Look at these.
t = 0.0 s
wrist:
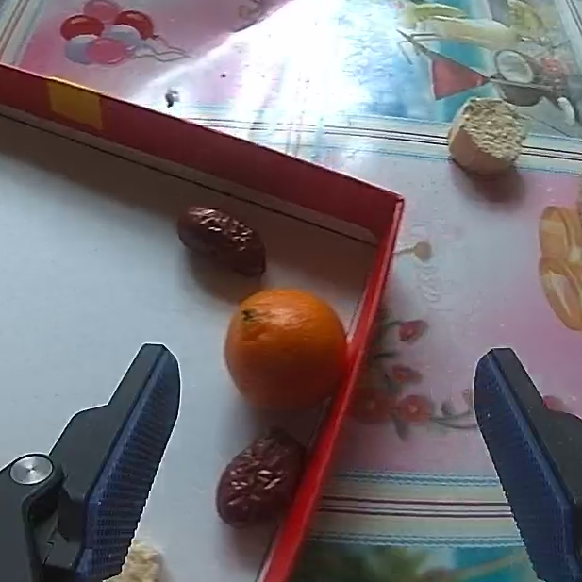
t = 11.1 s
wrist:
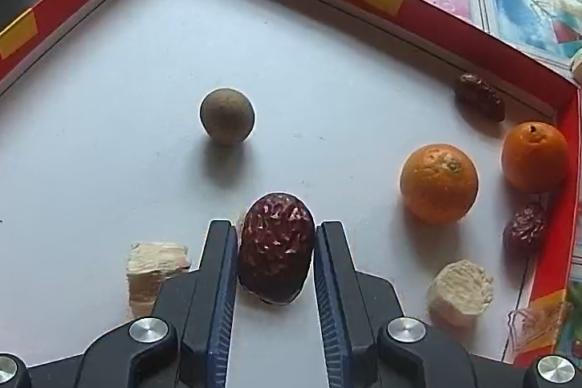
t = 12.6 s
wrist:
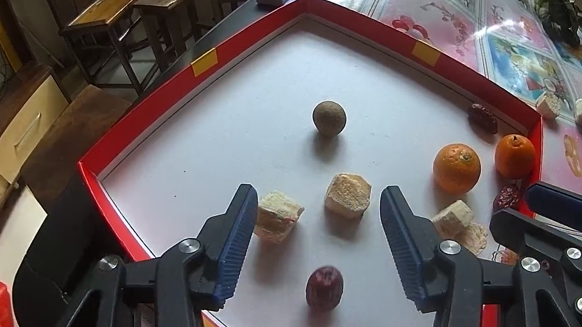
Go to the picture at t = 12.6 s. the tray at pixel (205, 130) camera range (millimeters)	195
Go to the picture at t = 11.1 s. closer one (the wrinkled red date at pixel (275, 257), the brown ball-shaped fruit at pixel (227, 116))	wrinkled red date
